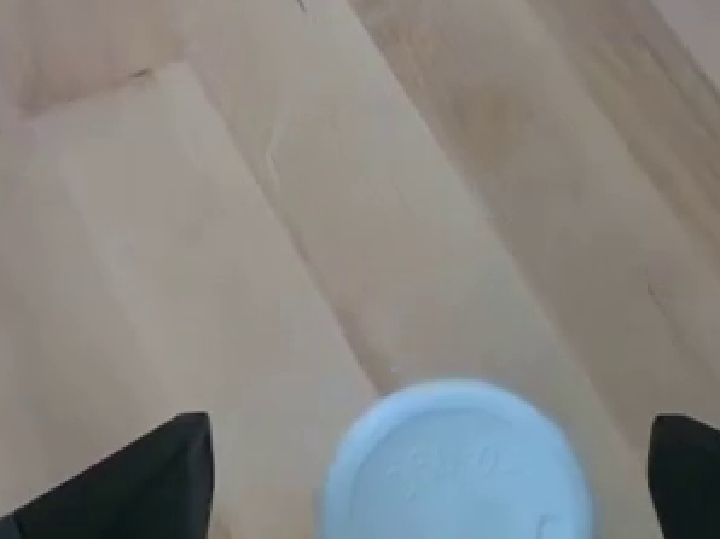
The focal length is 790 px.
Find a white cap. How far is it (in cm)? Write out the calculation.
Location: (457, 508)
Edge pixels: (322, 528), (593, 528)
Apparent span = 593 - 322 = 271 px
Actual span ≈ 3.8 cm
Depth = focal length × actual span / apparent span = 790 × 3.8 / 271 = 11.1 cm
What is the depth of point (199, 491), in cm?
9.8
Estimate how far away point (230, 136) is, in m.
0.20
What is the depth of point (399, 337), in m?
0.19
